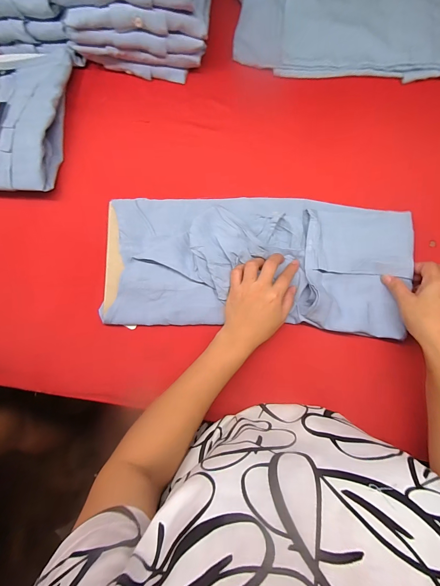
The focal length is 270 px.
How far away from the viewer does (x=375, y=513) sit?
0.640 ft

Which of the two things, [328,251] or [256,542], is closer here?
[256,542]

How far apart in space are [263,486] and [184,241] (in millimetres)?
329

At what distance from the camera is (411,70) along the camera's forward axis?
451 mm

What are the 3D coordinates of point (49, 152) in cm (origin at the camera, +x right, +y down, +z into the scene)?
(-28.8, -23.9, 46.3)

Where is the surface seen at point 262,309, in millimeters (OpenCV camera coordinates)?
(58, 22, 372)

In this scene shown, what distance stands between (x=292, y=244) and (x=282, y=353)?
176 millimetres

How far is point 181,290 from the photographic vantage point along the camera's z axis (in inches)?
16.49

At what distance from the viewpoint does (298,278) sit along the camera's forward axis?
1.373 feet

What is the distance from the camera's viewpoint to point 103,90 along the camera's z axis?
0.490 m

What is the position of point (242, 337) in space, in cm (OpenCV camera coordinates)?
(3.1, 5.9, 36.8)

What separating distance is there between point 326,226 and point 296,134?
0.195 meters

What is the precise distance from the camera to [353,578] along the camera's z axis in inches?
6.44

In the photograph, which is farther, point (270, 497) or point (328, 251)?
point (328, 251)

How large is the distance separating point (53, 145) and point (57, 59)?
150 millimetres

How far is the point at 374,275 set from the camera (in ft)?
1.333

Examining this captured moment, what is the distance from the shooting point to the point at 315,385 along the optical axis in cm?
43.1

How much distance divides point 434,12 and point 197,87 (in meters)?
0.406

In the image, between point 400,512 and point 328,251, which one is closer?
point 400,512

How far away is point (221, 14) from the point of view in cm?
47.8

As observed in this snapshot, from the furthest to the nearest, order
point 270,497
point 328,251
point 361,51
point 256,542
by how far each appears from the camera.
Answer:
1. point 361,51
2. point 328,251
3. point 270,497
4. point 256,542

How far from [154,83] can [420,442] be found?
2.306ft

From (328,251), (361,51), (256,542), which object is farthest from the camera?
(361,51)
